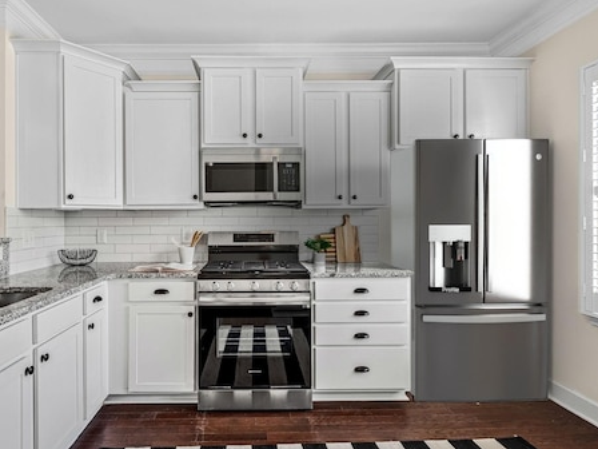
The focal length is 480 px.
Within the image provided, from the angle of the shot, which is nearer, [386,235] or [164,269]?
[164,269]

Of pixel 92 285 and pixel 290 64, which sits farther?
pixel 290 64

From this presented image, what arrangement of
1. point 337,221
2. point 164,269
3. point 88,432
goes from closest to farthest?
point 88,432
point 164,269
point 337,221

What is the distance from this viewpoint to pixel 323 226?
4.08m

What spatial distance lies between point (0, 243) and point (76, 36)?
1.79 meters

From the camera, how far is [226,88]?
362 cm

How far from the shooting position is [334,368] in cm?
331

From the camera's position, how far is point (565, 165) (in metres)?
3.44

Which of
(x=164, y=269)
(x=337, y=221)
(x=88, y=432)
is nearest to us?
(x=88, y=432)

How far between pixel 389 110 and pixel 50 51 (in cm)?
248

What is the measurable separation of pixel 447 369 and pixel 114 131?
9.53 feet

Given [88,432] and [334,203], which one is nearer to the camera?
[88,432]

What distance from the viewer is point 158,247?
3944 mm

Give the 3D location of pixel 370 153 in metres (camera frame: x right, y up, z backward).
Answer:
(0.55, 0.56, -3.85)

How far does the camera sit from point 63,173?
312 centimetres

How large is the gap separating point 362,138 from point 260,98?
0.85 meters

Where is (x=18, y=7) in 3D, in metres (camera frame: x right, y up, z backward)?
(-1.83, 1.42, -3.02)

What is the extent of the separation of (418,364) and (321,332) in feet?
2.32

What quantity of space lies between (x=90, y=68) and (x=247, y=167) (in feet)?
4.29

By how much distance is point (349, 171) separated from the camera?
383 cm

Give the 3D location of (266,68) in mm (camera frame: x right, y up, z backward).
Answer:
(-253, 1169, -3651)

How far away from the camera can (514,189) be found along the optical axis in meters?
3.44

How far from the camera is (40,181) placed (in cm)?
309
